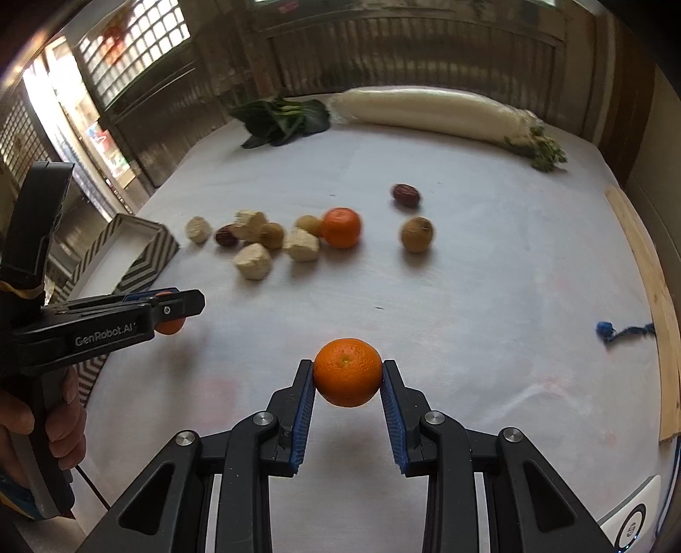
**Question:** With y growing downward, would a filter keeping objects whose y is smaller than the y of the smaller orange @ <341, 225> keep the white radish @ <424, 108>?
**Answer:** yes

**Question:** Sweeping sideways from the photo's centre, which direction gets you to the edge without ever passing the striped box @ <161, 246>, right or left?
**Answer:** right

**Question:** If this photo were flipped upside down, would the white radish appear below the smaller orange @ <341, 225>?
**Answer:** yes

